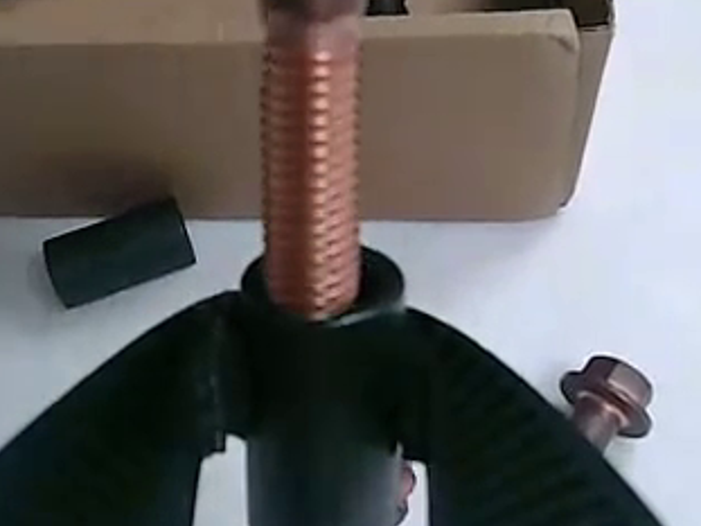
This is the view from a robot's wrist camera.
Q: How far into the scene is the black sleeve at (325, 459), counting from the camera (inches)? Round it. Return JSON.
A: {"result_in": 5}
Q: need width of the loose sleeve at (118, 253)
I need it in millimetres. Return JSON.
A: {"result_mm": 17}
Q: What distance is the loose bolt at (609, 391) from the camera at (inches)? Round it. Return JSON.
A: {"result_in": 8}
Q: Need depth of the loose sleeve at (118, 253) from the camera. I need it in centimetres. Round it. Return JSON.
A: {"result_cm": 24}
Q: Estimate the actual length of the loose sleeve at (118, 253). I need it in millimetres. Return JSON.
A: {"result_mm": 34}
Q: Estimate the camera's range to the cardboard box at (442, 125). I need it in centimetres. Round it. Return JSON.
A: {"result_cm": 23}
